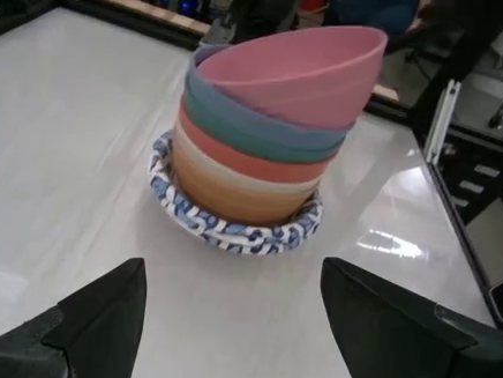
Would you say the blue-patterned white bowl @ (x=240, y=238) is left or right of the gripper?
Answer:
Right
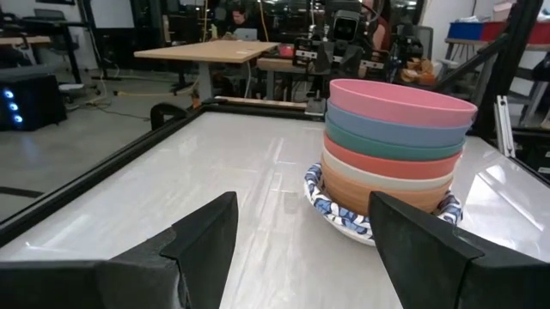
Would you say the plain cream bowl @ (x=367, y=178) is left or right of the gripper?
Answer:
Right
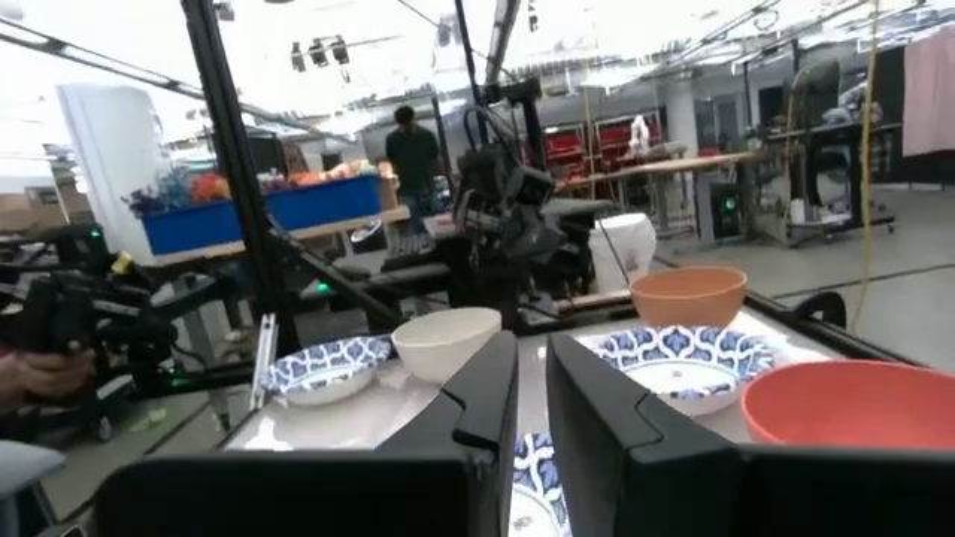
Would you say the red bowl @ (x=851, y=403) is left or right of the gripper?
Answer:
Right
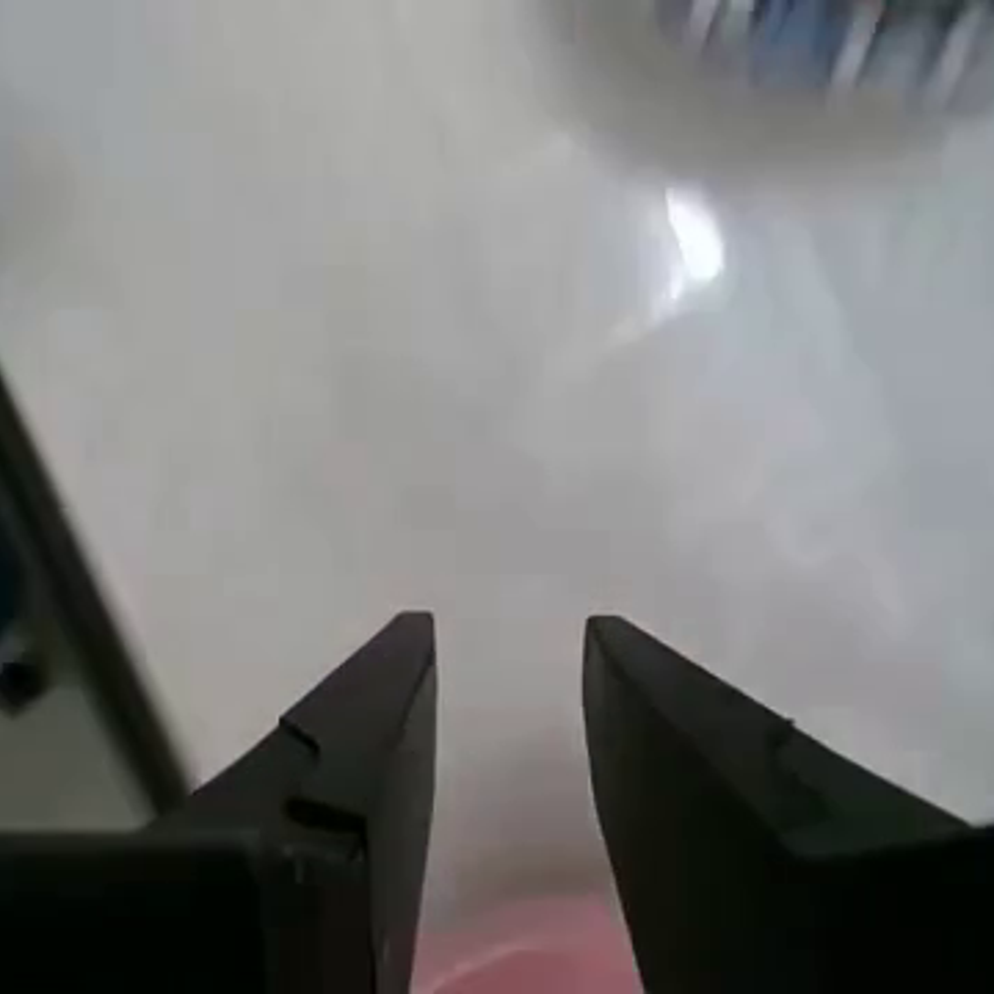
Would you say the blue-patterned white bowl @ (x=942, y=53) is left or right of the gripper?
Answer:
Right
